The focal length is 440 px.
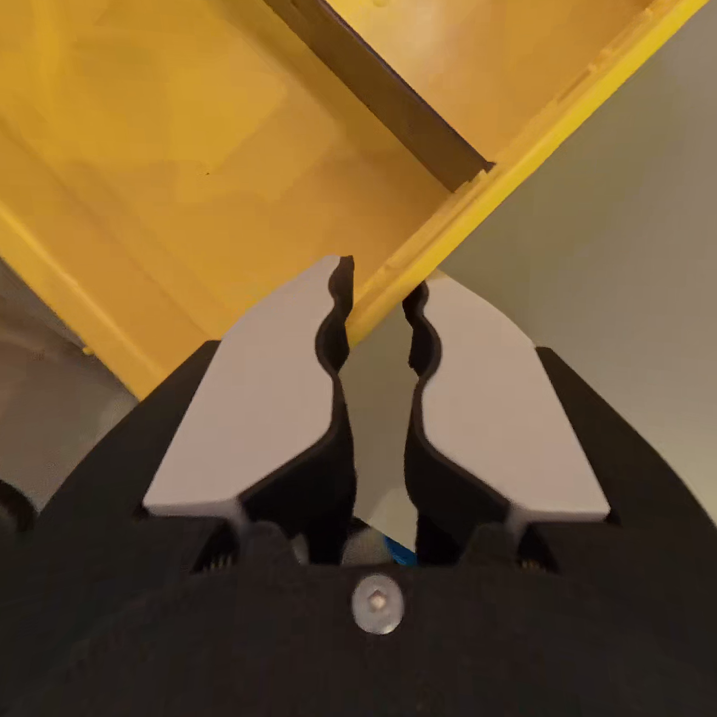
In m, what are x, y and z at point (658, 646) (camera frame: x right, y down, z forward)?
(0.032, 0.029, 0.050)

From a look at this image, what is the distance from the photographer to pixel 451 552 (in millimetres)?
223

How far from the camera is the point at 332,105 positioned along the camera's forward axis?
7.72 inches

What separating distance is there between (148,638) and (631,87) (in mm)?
257

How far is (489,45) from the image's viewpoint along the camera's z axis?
185 millimetres

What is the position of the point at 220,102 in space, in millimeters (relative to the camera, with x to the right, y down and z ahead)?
(-66, -126, 202)

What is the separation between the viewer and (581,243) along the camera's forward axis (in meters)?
0.201

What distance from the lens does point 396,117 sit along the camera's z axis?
0.549 feet

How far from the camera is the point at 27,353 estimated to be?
27.5 centimetres

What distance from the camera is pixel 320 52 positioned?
0.183 m

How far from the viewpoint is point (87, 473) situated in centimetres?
7.1

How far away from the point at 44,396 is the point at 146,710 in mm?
288

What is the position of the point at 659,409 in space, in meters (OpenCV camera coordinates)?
(0.144, 0.022, 0.209)

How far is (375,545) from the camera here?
0.801ft

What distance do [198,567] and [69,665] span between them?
1.5 centimetres

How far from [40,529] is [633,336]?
0.741ft
